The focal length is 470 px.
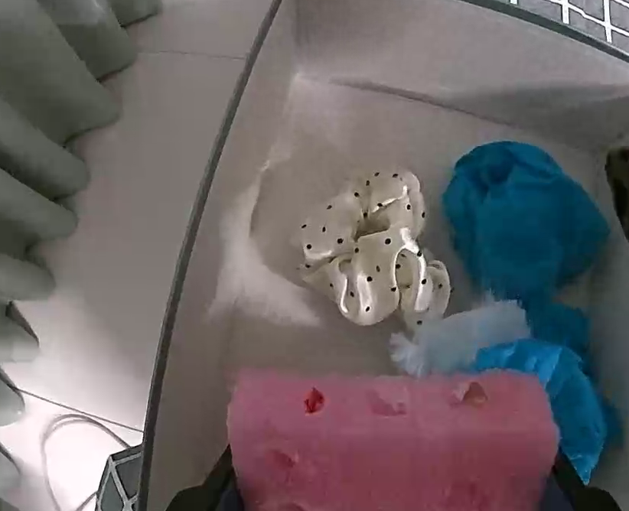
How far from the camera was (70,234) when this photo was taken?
84.5 centimetres

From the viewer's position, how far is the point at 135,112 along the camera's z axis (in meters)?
0.899

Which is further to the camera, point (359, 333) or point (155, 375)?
point (359, 333)

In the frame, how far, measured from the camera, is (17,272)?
0.715m

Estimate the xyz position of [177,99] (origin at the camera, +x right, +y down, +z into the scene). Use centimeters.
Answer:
(-28.5, -32.1, 90.2)

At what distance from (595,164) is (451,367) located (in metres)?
0.180

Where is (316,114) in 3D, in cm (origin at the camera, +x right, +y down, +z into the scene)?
(-0.1, -8.4, 27.1)

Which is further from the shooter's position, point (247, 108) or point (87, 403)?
point (87, 403)

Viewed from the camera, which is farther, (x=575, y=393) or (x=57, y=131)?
(x=57, y=131)

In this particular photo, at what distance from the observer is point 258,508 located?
9.5 centimetres

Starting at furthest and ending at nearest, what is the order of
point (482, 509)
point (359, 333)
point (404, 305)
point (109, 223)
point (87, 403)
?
point (109, 223), point (87, 403), point (359, 333), point (404, 305), point (482, 509)

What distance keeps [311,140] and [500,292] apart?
135mm

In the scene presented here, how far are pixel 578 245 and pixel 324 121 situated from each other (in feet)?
0.518

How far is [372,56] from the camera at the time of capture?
0.243 m

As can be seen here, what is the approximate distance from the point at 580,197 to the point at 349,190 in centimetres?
11.9

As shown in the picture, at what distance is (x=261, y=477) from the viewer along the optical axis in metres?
0.092

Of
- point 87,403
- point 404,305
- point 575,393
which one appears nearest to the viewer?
point 575,393

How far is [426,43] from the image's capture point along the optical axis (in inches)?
8.72

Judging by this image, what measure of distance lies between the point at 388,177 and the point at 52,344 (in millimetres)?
819

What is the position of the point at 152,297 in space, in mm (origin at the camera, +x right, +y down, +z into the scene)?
(-294, 68, 815)

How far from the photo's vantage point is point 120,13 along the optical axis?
871 millimetres

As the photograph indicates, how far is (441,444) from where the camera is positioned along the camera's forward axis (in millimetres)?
85

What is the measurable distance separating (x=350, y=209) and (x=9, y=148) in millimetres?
665
